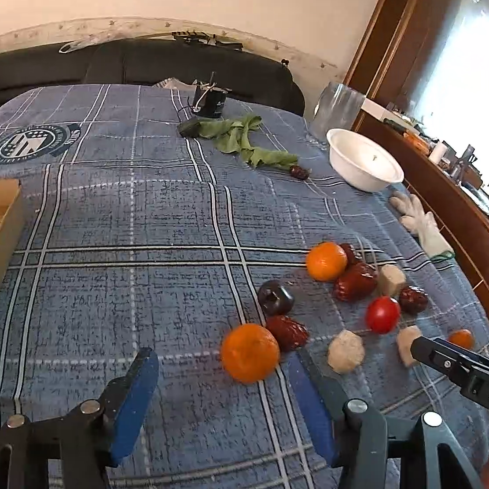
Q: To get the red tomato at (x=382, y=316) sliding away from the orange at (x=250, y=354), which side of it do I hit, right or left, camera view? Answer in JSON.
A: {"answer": "left"}
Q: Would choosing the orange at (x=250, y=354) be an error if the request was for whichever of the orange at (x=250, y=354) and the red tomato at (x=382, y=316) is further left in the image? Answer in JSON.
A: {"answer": "no"}
